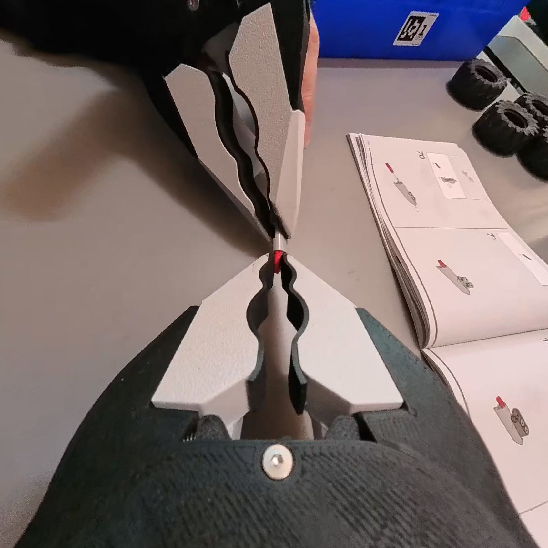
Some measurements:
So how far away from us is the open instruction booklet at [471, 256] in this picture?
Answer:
199 mm
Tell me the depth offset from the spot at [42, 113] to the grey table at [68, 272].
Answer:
-38 mm
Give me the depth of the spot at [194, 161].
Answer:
196 mm
